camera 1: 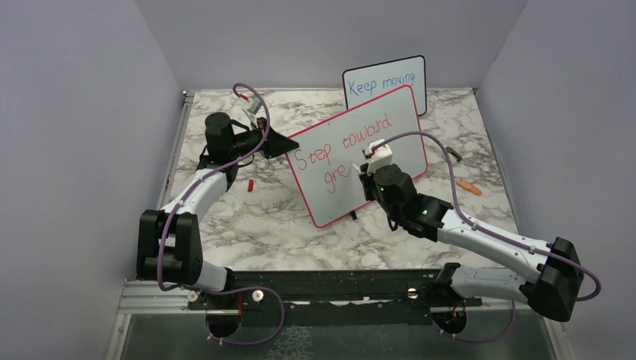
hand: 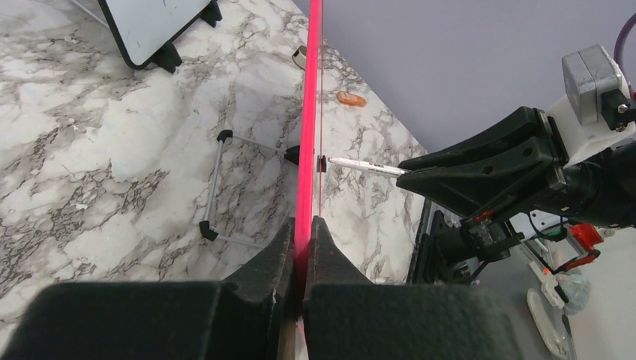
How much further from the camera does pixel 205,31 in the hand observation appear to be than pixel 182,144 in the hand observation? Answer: By about 11.9 cm.
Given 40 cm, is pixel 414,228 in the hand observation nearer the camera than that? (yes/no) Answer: no
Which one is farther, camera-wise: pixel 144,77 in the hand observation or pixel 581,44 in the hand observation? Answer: My answer is pixel 581,44 in the hand observation.
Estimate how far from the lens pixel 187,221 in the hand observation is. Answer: Maybe 35.4 cm.
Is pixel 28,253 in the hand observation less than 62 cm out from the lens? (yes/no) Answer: yes
